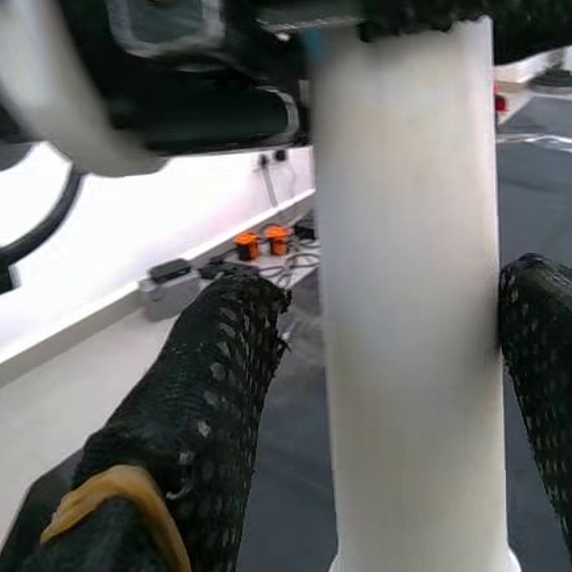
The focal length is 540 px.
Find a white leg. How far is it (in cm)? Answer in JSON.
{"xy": [405, 127], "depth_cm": 8.4}
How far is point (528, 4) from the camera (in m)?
0.073
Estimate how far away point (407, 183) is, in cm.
8.6
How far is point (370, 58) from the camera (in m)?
0.081
